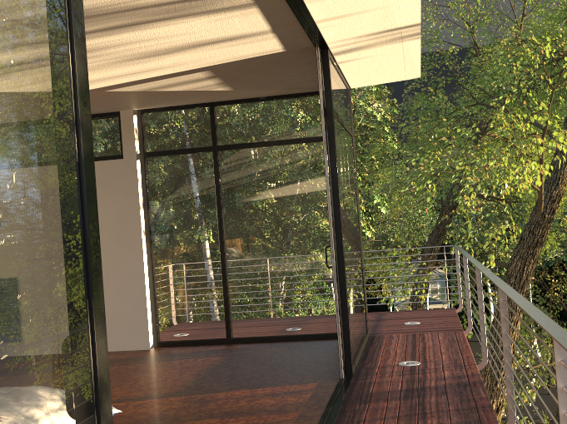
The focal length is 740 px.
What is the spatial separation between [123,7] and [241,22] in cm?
89

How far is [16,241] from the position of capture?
1.09m

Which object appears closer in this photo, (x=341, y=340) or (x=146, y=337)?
(x=341, y=340)

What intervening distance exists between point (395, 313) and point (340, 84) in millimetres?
3564

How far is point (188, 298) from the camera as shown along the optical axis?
300 inches

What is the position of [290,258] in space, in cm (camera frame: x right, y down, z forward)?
(7, 47, 742)

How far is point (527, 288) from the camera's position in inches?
385

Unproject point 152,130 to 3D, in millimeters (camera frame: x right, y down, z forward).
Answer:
(-1356, -852, 7687)

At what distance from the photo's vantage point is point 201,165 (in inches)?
299

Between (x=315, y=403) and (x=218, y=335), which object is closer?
(x=315, y=403)

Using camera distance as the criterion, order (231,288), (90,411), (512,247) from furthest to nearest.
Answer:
(512,247) > (231,288) > (90,411)

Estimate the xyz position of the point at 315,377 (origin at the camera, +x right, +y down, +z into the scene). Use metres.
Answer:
(0.24, 1.26, 5.58)

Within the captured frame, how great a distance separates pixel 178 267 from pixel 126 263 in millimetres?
539

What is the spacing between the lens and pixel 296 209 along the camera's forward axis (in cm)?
741

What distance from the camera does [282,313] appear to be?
24.4 ft

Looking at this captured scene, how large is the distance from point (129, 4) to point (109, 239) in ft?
13.8

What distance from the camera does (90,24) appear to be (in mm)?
3984

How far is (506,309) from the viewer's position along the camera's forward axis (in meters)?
3.94

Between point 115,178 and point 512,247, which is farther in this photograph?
point 512,247

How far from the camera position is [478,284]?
220 inches

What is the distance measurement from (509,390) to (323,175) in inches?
148

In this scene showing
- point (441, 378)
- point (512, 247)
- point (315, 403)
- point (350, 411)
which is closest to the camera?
point (350, 411)

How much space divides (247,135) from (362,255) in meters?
1.68
